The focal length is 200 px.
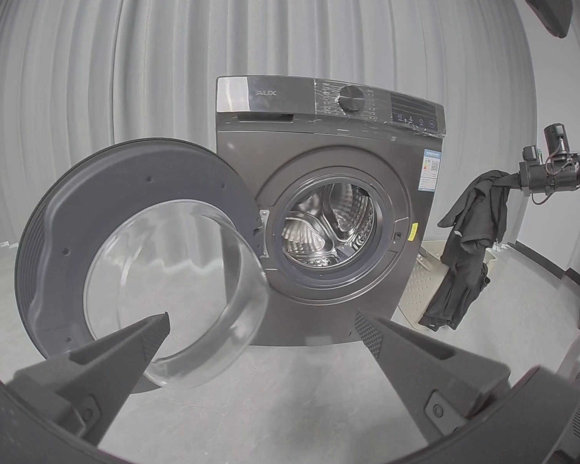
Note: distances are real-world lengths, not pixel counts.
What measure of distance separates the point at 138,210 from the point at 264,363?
0.67 meters

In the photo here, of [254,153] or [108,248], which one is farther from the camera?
[254,153]

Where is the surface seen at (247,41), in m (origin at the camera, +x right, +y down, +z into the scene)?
(-0.165, -0.896, 0.688)

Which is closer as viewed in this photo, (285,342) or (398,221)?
(398,221)

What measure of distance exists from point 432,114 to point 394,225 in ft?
1.05

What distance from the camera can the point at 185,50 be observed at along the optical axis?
608 millimetres

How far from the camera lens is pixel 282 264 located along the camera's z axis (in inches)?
21.72

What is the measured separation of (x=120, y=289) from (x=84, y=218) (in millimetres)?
90

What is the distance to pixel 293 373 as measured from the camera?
2.029ft

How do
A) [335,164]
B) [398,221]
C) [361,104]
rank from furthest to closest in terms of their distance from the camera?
[398,221], [335,164], [361,104]

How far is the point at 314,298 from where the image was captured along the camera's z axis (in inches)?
23.97

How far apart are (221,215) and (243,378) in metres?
0.57

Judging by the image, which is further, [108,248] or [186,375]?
[186,375]

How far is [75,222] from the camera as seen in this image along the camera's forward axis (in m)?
0.14

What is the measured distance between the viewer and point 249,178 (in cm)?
44.0

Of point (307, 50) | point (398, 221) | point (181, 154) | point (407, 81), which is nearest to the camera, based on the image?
point (181, 154)

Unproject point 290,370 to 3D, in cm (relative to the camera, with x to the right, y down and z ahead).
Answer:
(1.4, 47.9, 62.7)

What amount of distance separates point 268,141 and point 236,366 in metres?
0.71

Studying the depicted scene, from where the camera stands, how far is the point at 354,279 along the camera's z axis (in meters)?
0.60

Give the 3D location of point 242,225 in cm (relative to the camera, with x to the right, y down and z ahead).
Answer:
(-9.3, -1.3, 38.8)

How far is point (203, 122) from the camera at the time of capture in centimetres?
81.6

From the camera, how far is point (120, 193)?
0.17 meters

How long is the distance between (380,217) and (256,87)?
446 millimetres
